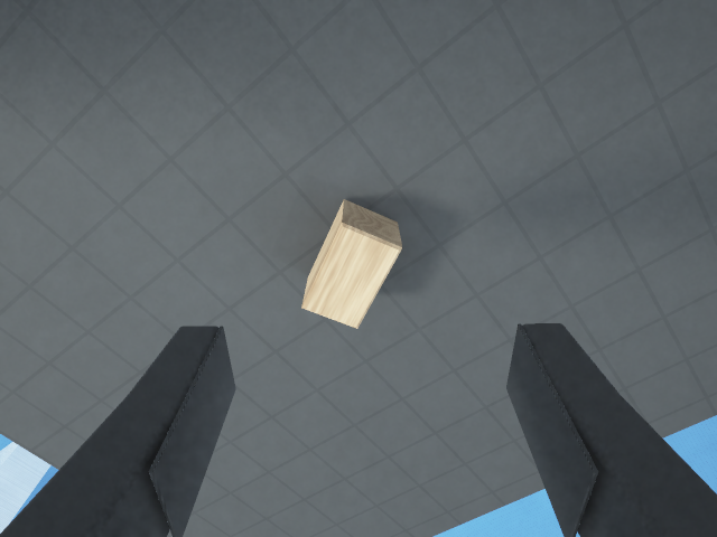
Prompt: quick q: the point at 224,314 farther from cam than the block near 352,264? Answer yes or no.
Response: yes

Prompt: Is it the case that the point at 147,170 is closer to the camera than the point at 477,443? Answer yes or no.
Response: yes

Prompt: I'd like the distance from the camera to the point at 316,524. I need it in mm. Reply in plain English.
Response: Close to 272 mm.

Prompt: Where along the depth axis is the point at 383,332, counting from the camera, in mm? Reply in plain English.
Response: It's about 204 mm away.

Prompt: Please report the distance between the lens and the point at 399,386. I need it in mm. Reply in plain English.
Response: The camera is 220 mm from the point at 399,386.

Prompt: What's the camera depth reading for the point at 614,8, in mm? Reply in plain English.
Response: Roughly 143 mm.

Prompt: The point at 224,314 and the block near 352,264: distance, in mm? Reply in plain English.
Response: Roughly 75 mm in a straight line.

